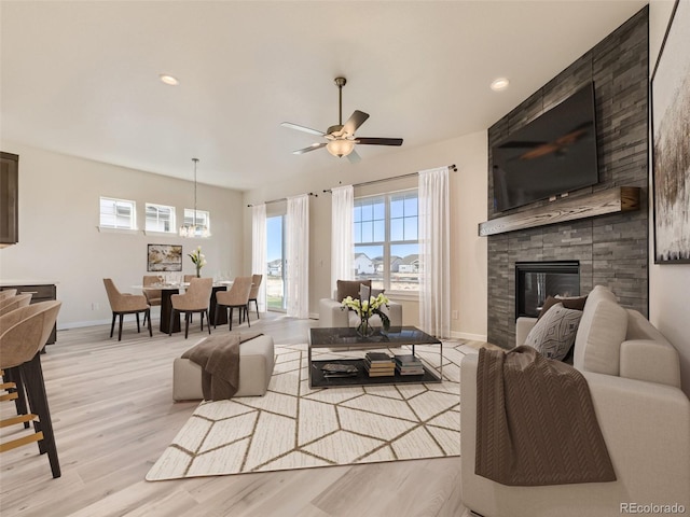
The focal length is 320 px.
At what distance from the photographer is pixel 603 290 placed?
1973 millimetres

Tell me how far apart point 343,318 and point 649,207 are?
10.4ft

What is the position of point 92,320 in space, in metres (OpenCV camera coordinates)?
(-4.55, 1.11, 5.77)

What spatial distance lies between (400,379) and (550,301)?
142 cm

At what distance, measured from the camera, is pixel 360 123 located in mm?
2934

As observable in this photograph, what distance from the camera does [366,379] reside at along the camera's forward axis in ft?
9.51

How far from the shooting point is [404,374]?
9.87 feet

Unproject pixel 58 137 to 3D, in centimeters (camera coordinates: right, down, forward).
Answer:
(-416, -176, 466)

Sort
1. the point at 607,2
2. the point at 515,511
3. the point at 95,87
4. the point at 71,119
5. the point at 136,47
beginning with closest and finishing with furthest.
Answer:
the point at 515,511, the point at 607,2, the point at 136,47, the point at 95,87, the point at 71,119

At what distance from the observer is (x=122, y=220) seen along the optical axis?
6223 millimetres

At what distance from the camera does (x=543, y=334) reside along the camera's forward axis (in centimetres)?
195

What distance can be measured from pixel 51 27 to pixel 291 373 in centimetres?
352

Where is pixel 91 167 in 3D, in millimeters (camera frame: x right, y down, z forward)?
(-4558, -1636, 5758)

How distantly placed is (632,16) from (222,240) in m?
7.53

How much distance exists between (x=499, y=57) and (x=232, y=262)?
270 inches

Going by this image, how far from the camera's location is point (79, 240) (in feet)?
18.5

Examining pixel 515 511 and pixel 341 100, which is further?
pixel 341 100

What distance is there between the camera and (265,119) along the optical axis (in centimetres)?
410

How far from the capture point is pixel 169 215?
271 inches

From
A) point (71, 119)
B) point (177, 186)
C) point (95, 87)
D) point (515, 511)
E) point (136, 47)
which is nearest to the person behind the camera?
point (515, 511)

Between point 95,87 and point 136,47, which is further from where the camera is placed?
point 95,87

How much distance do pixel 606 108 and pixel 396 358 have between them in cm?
288

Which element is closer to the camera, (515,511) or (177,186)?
(515,511)
